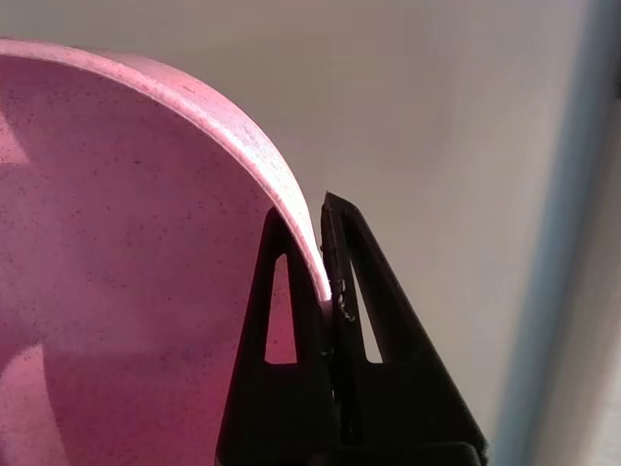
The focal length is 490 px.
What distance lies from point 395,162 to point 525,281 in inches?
2.80

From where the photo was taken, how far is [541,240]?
192 mm

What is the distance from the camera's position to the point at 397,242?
0.667ft

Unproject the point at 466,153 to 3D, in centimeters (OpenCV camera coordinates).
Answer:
(5.8, -3.0, 18.5)

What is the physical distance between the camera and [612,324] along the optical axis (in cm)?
19.9

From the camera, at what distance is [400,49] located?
17.6 centimetres

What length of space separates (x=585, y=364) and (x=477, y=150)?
4.09 inches

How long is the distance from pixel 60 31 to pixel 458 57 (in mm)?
156

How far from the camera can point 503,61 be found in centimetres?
17.2

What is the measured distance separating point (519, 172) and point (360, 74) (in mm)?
69

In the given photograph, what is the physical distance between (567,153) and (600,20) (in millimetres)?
43

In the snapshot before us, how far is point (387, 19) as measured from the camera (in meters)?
0.17

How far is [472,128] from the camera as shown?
182 mm

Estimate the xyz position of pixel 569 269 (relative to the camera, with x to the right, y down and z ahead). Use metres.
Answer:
(0.100, 0.014, 0.194)

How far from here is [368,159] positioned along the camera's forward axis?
0.634ft

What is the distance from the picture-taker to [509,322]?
20.7 cm

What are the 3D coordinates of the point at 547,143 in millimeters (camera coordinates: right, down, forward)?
(84, -32, 178)

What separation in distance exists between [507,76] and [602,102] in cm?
3.2
